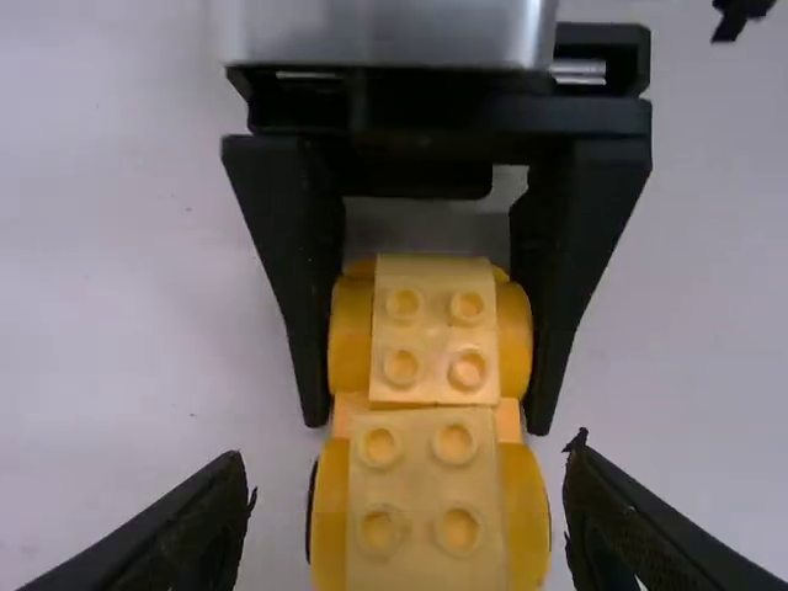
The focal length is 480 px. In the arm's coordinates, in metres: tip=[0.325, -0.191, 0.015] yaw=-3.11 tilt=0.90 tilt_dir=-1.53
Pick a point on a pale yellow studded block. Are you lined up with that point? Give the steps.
Pale yellow studded block: pixel (427, 530)
Spot straight below the gripper: (408, 479)
Error right in the picture ≈ 0.004 m
Error up in the picture ≈ -0.010 m
Picture right, in the arm's axes = (cos(yaw), sin(yaw)) = (cos(-3.11), sin(-3.11)) = (-1.000, -0.032)
Picture up, in the arm's axes = (-sin(yaw), cos(yaw)) = (0.032, -1.000)
Move = error right × picture right + error up × picture up = 0.004 × (-1.000, -0.032) + (-0.010) × (0.032, -1.000) = (-0.004, 0.010) m
New position = tip + move = (0.325, -0.191) + (-0.004, 0.010) = (0.321, -0.181) m
Distance to move = √((-0.004)² + 0.010²) = 0.011 m
Lined up (within 0.02 m)? 0.011 < 0.02, so yes
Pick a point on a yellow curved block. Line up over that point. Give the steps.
Yellow curved block: pixel (329, 501)
Spot straight below the gripper: (408, 479)
Error right in the picture ≈ -0.019 m
Error up in the picture ≈ -0.003 m
Picture right, in the arm's axes = (cos(yaw), sin(yaw)) = (cos(-3.11), sin(-3.11)) = (-1.000, -0.032)
Picture up, in the arm's axes = (-sin(yaw), cos(yaw)) = (0.032, -1.000)
Move = error right × picture right + error up × picture up = -0.019 × (-1.000, -0.032) + (-0.003) × (0.032, -1.000) = (0.019, 0.004) m
New position = tip + move = (0.325, -0.191) + (0.019, 0.004) = (0.344, -0.187) m
Distance to move = √(0.019² + 0.004²) = 0.019 m
Lined up already (within 0.02 m)? 0.019 < 0.02, so yes
